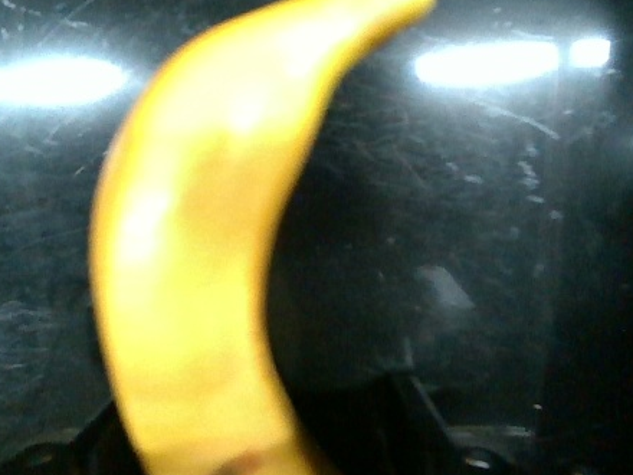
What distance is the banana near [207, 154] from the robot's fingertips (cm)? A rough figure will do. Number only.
9

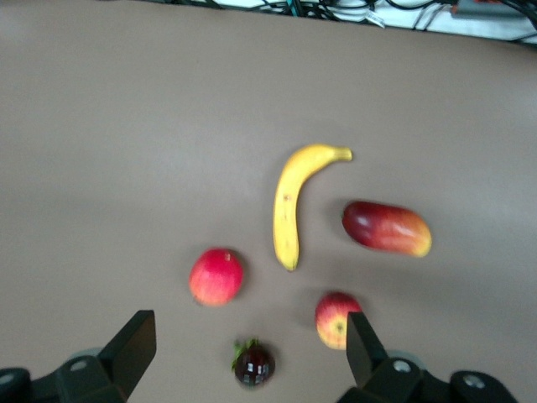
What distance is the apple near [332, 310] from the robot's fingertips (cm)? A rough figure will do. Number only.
29

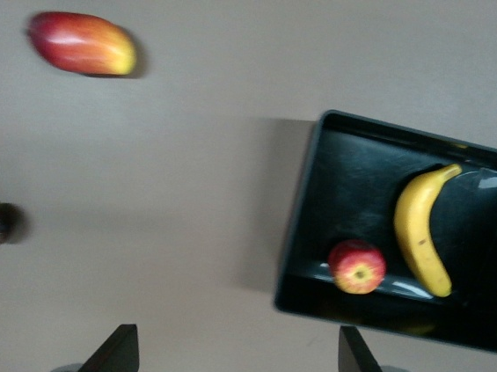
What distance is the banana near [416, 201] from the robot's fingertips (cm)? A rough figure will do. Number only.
37

